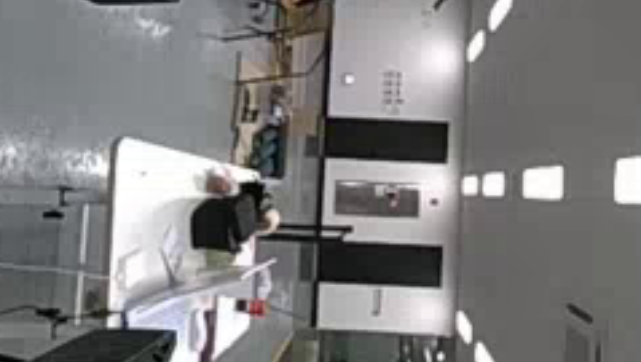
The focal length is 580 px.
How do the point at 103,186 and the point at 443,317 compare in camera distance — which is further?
the point at 443,317

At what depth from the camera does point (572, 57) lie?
4.392 m

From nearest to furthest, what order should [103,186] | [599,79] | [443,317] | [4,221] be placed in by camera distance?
[4,221] → [103,186] → [599,79] → [443,317]

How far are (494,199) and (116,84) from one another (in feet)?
17.548

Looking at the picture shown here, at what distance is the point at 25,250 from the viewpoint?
2180mm

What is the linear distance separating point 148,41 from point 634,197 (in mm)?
2857

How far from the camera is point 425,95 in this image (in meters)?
9.363

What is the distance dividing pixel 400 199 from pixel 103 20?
7272 mm

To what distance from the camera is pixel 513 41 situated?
633.0 cm

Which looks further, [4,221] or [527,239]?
[527,239]

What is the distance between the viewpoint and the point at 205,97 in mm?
3927

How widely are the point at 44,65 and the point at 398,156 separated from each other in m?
7.597

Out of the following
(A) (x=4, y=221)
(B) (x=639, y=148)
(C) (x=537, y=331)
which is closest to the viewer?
(A) (x=4, y=221)

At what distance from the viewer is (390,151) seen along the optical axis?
9.477m

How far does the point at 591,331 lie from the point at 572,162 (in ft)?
4.213

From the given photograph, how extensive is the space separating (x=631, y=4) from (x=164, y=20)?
2.782 m

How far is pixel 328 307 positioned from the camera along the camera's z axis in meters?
9.475

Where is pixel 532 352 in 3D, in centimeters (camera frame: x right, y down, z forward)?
(195.7, 158.9, 519.0)

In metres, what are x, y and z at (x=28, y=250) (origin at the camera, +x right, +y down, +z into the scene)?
(-1.023, 0.245, 2.189)

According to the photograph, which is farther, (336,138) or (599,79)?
(336,138)

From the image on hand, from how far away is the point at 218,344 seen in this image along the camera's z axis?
1.813m

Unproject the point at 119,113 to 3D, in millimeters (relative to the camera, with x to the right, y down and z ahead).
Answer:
(-914, -312, 2791)

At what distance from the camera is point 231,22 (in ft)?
14.714
